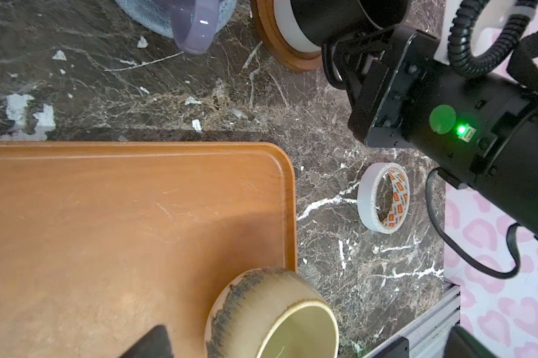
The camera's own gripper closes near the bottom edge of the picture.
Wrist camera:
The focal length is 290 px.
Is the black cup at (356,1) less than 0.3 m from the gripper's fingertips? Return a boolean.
True
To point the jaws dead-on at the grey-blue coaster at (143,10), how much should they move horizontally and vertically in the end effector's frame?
Left by 11.6 cm, up by 9.7 cm
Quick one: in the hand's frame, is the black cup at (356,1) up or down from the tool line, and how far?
Up by 10.3 cm
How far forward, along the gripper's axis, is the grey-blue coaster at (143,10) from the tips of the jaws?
18.1 cm
